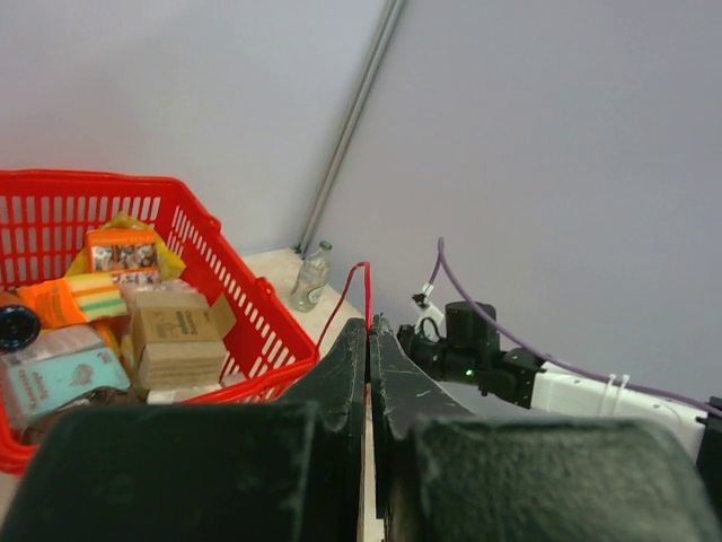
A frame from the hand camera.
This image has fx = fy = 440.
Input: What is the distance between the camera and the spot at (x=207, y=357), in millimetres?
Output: It's about 571 millimetres away.
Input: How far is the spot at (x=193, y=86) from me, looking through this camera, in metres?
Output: Roughly 0.745 metres.
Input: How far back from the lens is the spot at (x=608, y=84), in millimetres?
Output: It's about 732 millimetres away.
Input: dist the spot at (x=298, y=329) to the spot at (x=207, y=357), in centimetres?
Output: Around 12.8 centimetres, point to point.
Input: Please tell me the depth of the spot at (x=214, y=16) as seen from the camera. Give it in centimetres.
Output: Its depth is about 69.9 centimetres.
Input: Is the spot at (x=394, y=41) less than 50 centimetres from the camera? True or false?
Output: False.
